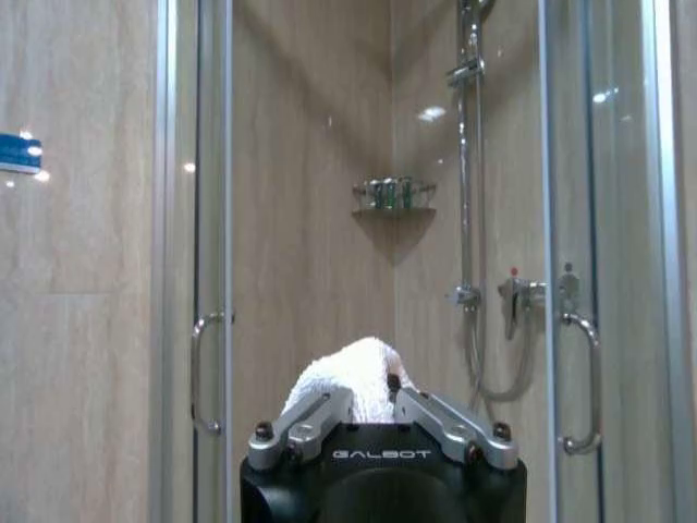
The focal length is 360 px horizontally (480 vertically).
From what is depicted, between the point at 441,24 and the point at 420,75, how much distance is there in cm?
14.9

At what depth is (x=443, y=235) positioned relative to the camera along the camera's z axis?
127.0 cm

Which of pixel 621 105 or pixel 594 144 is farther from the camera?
pixel 621 105

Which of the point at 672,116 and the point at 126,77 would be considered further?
the point at 126,77

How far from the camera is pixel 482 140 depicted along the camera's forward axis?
3.728ft

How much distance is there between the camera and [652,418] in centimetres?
76.3

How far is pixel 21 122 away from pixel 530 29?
1.283m

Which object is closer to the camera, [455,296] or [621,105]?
[621,105]

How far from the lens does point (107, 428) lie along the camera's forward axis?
34.29 inches

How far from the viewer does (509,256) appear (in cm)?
105.8

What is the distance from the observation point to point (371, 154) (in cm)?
142.1

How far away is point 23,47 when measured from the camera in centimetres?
81.6

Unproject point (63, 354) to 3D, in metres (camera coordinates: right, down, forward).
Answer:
(-0.675, 0.151, 0.831)

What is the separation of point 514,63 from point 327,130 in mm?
635

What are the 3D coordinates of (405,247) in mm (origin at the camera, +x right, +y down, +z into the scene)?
(228, -66, 1426)

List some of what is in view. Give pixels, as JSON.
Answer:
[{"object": "towel", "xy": [351, 381]}]

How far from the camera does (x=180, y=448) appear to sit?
92.8 cm

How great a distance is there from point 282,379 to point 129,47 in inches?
32.78
